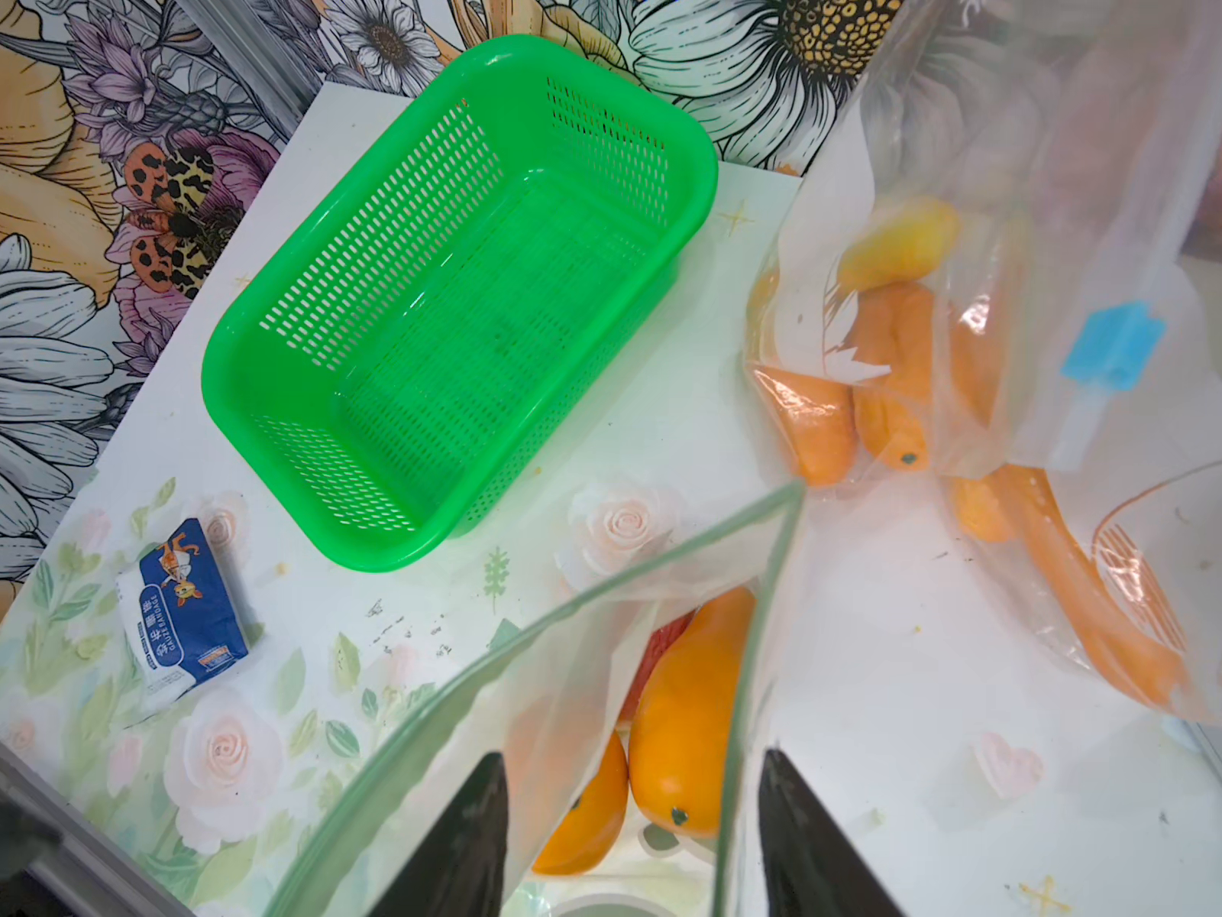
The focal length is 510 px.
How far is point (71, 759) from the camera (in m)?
0.429
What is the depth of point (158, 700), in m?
0.398
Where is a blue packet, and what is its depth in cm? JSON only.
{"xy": [179, 613], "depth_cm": 40.8}
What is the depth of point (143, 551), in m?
0.465
